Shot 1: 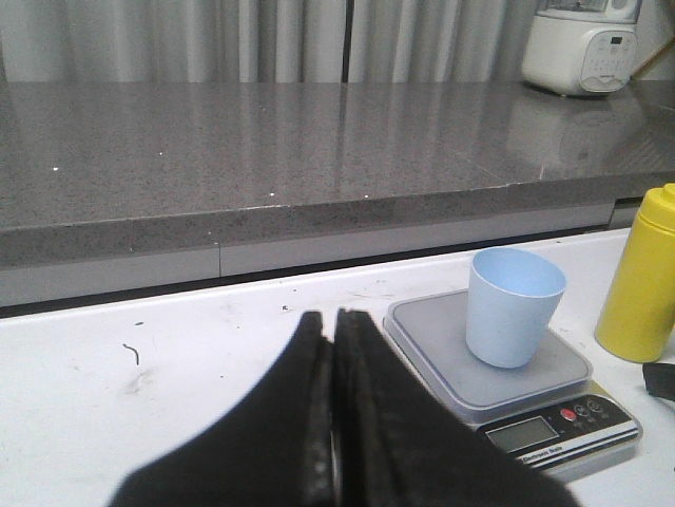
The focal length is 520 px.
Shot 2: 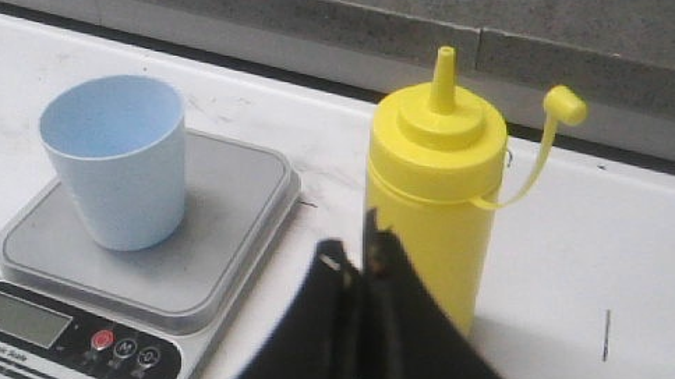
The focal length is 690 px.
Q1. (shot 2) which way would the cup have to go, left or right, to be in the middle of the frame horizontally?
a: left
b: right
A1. b: right

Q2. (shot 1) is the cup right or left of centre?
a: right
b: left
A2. a: right

